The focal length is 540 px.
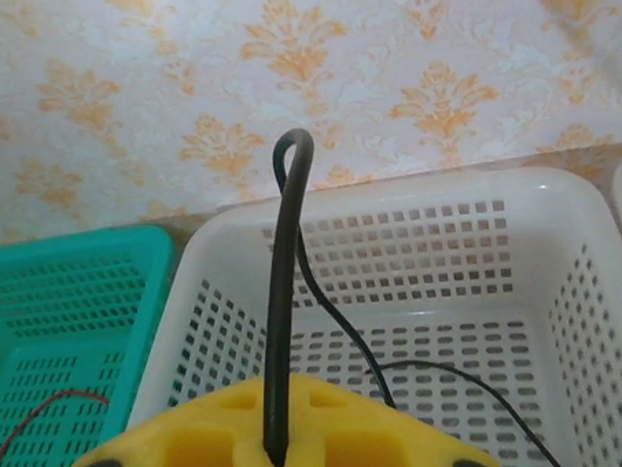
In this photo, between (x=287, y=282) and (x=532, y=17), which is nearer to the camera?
(x=287, y=282)

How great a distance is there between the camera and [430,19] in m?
0.27

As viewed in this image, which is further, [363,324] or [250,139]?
[363,324]

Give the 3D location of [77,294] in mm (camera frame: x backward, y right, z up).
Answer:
(-452, -199, -52)

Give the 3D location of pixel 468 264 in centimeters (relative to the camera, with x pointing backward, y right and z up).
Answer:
(-37.1, 10.7, -2.0)

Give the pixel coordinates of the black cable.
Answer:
(283, 272)

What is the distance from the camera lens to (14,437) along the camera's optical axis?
44.7 centimetres

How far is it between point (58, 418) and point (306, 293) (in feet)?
0.78

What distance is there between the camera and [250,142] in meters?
0.34

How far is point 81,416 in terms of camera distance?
44.0 centimetres

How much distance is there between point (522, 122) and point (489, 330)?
0.476 ft

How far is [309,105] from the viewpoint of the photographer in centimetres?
31.8

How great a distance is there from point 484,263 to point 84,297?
0.32 meters

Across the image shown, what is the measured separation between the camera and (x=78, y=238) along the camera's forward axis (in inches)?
16.75

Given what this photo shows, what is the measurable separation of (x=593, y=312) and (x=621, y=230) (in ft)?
0.15

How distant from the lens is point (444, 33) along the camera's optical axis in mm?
276

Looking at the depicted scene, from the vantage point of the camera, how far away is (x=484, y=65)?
0.948 ft

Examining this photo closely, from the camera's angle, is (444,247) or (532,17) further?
(444,247)
